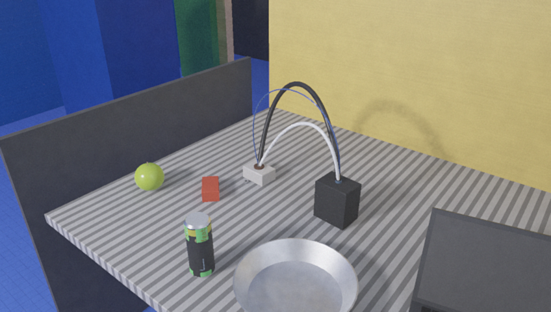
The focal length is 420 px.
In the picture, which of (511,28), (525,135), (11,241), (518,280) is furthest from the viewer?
(11,241)

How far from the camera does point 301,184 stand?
3.860 ft

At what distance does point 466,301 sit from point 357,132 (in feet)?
2.575

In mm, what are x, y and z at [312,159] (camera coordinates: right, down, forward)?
(114, 11, 1302)

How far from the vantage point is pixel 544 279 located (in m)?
0.711

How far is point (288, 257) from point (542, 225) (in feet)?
2.080

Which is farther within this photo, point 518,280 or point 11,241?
point 11,241

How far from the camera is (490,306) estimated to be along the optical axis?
75.0cm

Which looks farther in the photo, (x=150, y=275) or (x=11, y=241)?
(x=11, y=241)

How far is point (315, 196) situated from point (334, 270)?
0.683ft

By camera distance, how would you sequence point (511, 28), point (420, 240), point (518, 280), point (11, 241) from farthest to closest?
1. point (11, 241)
2. point (511, 28)
3. point (420, 240)
4. point (518, 280)

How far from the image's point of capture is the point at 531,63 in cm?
105.6

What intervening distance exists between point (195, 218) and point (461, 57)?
842 millimetres

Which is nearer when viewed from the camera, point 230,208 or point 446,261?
point 446,261

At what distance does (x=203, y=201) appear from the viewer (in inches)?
43.30

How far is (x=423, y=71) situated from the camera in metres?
1.237

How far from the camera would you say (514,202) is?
1106mm

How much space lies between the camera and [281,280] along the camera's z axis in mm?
858

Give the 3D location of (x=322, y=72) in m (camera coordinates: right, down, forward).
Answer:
(0.164, -0.290, 1.462)

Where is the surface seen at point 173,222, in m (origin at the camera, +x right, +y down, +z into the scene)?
(-0.250, 0.163, 1.028)

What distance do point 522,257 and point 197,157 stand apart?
906mm

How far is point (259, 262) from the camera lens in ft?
2.897

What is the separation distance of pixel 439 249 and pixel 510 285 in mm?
127
